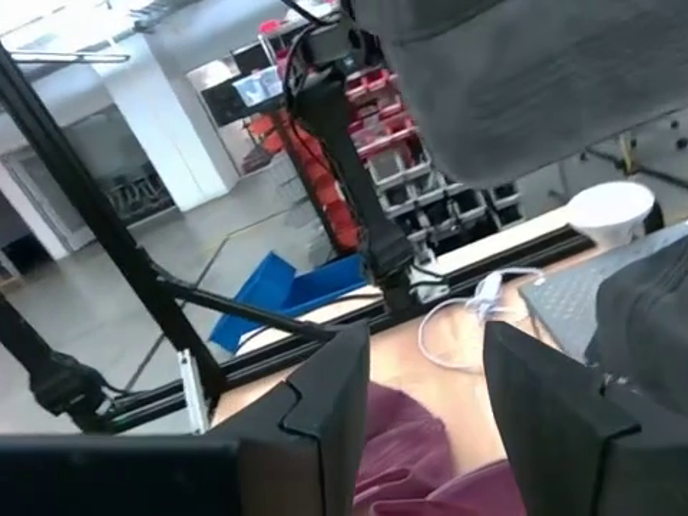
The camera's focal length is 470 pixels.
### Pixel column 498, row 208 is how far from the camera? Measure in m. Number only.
2.404

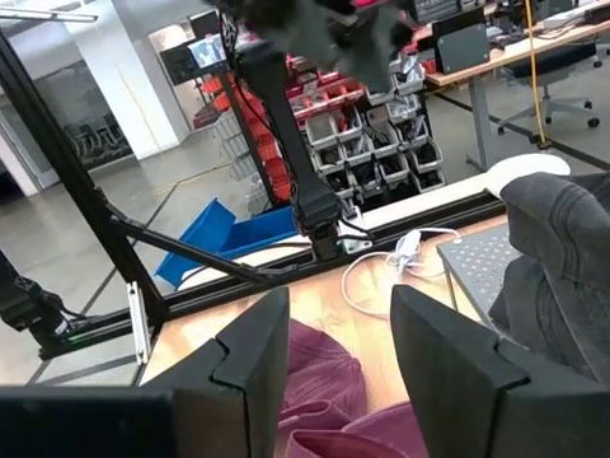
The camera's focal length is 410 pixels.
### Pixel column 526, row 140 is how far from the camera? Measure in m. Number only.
2.977

